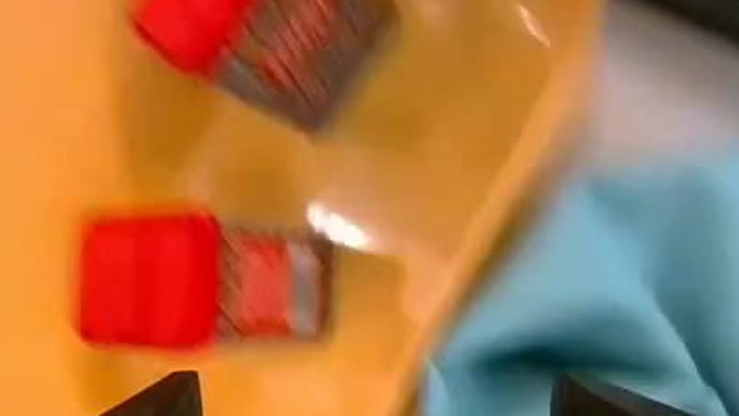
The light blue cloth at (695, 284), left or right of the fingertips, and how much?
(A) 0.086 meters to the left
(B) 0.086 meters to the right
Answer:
(B)
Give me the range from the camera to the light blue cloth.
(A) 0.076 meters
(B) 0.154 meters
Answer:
(B)
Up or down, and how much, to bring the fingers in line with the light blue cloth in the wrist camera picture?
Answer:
0.003 meters up
